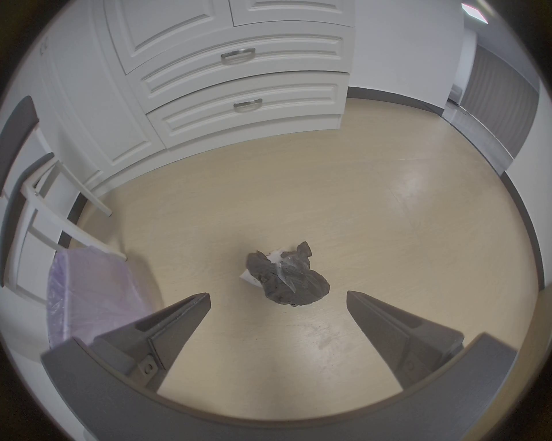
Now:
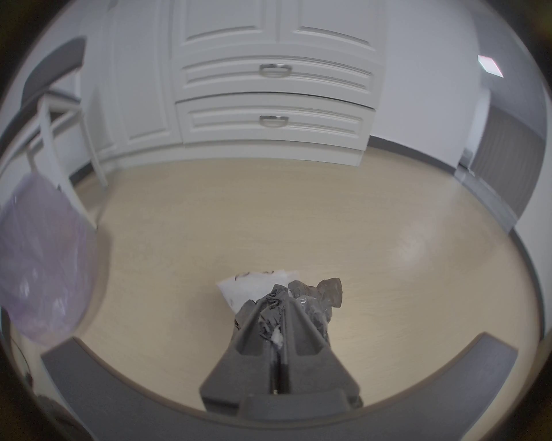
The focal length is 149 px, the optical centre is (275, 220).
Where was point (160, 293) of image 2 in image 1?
[208, 288]
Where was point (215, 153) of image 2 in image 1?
[199, 148]
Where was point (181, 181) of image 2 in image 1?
[180, 188]
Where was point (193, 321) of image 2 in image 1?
[237, 298]
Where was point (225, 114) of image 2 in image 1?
[199, 111]
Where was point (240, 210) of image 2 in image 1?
[243, 206]
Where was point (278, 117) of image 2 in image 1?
[251, 101]
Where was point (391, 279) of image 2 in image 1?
[368, 241]
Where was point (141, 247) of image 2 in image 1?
[177, 259]
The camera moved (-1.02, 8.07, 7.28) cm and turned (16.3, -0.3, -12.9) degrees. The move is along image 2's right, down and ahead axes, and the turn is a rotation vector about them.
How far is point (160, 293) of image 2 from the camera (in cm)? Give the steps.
Match in image 1: (208, 288)
Lens distortion: too large to triangulate
Depth by eye ≈ 18.7 cm
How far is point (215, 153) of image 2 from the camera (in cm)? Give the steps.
Match in image 1: (199, 148)
Lens distortion: too large to triangulate
Depth by eye ≈ 60.3 cm
